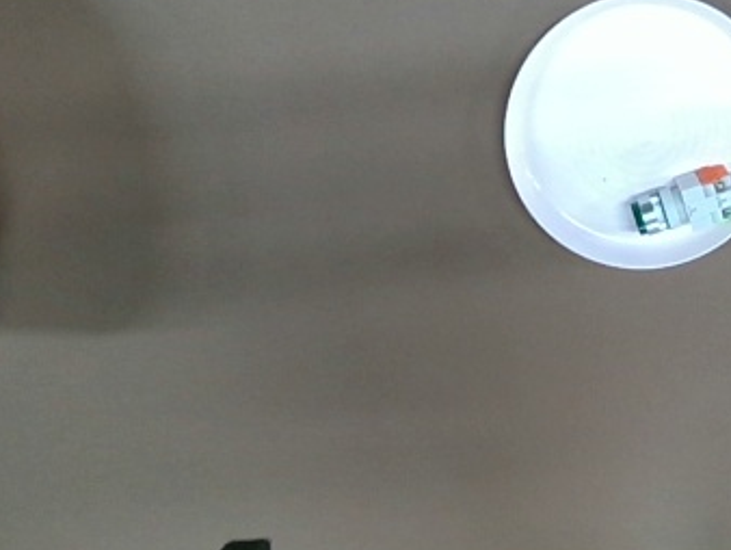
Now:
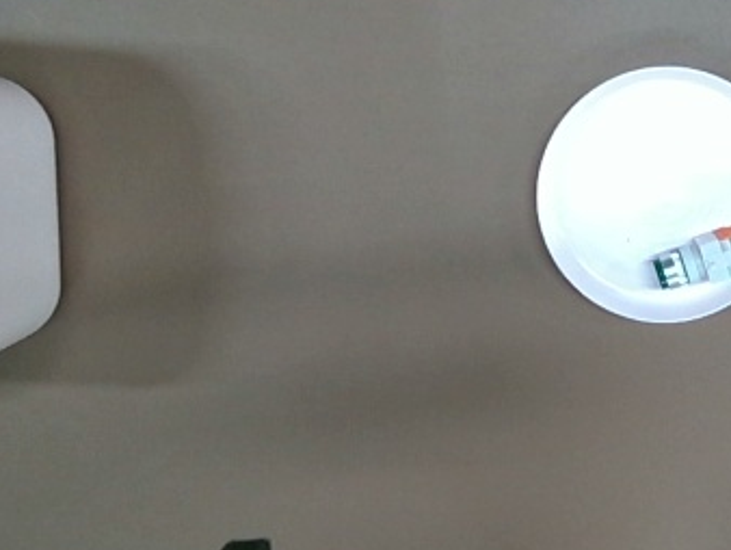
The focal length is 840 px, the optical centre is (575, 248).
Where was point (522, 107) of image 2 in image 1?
[486, 35]
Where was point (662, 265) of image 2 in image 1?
[641, 210]
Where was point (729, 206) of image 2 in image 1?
[714, 143]
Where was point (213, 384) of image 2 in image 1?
[165, 332]
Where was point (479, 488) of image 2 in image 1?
[450, 432]
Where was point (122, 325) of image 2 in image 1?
[61, 273]
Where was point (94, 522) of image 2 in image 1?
[54, 469]
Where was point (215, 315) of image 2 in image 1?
[161, 261]
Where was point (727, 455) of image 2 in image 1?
[706, 398]
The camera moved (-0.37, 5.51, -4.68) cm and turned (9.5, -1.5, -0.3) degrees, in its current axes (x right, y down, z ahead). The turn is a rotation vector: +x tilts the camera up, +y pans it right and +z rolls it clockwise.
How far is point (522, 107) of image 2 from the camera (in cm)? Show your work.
Same point in image 1: (486, 35)
Lens distortion: small
With the camera's turn undone = (486, 35) rotated by (-9.5, 1.5, 0.3) degrees = (511, 178)
Shift in y = 178 - 107 = 71 px
Pixels from centre = 178 - 248 = -70 px
Depth = (focal length * move down - pixels from centre * move ahead) / shift = (840 * 5.51 - (-70) * (-4.68)) / 71 = (4628.4 - 327.6) / 71 = 4300.8 / 71 = 60.6 cm
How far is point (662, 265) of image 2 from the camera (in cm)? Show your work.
Same point in image 1: (641, 210)
Lens distortion: small
With the camera's turn undone = (641, 210) rotated by (-9.5, 1.5, 0.3) degrees = (664, 350)
Shift in y = 350 - 265 = 85 px
Pixels from centre = 350 - 248 = 102 px
Depth = (focal length * move down - pixels from centre * move ahead) / shift = (840 * 5.51 - 102 * (-4.68)) / 85 = (4628.4 - (-477.36)) / 85 = 5105.76 / 85 = 60.1 cm
